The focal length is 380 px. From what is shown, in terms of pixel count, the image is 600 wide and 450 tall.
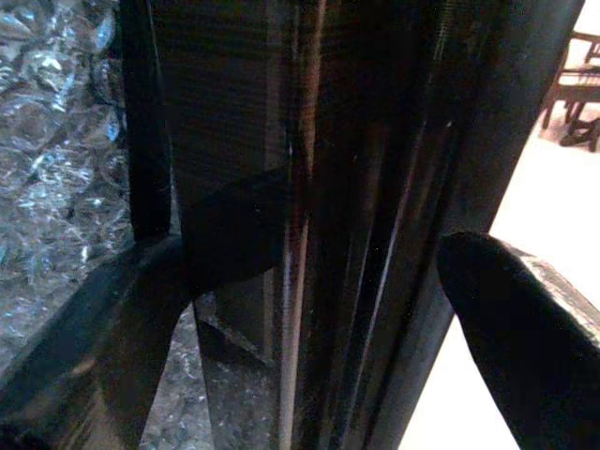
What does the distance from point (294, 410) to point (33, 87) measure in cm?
10.6

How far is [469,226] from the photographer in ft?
0.342

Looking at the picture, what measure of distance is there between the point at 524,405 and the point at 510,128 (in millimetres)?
60

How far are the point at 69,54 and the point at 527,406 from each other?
107 mm

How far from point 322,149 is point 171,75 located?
0.030 m

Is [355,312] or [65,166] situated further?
[355,312]

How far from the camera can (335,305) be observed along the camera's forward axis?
0.101 metres

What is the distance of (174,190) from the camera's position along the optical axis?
0.258 feet

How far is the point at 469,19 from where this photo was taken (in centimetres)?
7.6

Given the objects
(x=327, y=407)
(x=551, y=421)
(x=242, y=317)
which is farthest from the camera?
(x=327, y=407)

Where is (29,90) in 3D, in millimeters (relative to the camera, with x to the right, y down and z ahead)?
(-51, -25, 71)

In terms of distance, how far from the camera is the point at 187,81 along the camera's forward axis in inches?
2.61

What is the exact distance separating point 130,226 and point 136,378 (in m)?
0.037

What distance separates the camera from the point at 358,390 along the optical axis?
0.436 feet

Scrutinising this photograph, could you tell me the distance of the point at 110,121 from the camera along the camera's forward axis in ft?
0.255

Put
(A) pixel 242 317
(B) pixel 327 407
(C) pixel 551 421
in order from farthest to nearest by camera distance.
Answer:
(B) pixel 327 407, (A) pixel 242 317, (C) pixel 551 421

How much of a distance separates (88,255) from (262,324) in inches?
1.76

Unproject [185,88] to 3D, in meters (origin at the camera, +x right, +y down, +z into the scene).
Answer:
(-0.021, -0.024, 0.067)

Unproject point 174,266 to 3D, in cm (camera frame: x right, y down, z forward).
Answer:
(-2.8, 1.0, 8.3)

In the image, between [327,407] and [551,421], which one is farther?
[327,407]

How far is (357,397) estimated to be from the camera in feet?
0.445

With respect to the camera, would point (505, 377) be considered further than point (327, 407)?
No

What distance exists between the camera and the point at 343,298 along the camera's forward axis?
10.3 centimetres
